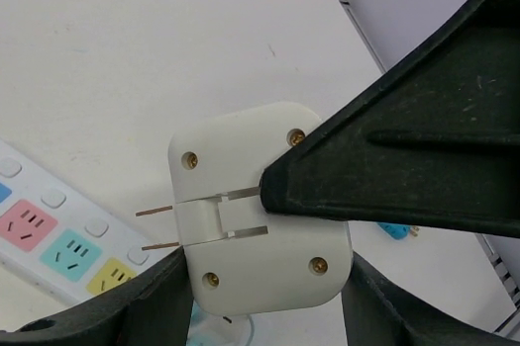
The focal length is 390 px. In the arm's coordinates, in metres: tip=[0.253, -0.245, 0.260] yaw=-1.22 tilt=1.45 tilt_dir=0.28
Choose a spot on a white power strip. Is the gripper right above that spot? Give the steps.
White power strip: pixel (33, 223)
Where the gripper would land: (270, 258)
Gap right in the picture ≈ -0.105 m
Gap up in the picture ≈ 0.086 m
Picture right, in the arm's axes = (cos(yaw), sin(yaw)) = (cos(-1.22), sin(-1.22)) = (0.344, -0.939)
Picture up, in the arm's axes = (-sin(yaw), cos(yaw)) = (0.939, 0.344)
Move = gap right × picture right + gap up × picture up = -0.105 × (0.344, -0.939) + 0.086 × (0.939, 0.344) = (0.045, 0.128) m
Goal = tip + move = (0.253, -0.245) + (0.045, 0.128) = (0.298, -0.117) m
Distance to move = √(0.045² + 0.128²) = 0.136 m
Lined up (within 0.02 m)? 0.136 ≥ 0.02, so no
